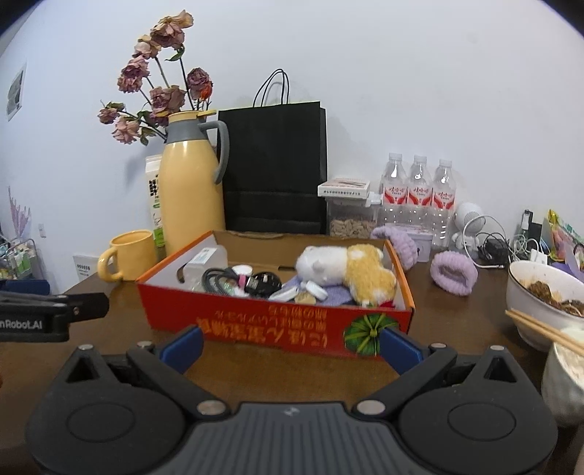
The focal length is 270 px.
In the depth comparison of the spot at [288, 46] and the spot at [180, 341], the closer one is the spot at [180, 341].
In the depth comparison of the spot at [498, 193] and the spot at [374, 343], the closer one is the spot at [374, 343].
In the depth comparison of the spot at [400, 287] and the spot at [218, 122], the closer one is the spot at [400, 287].
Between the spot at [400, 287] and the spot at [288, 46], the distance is 65.6 cm.
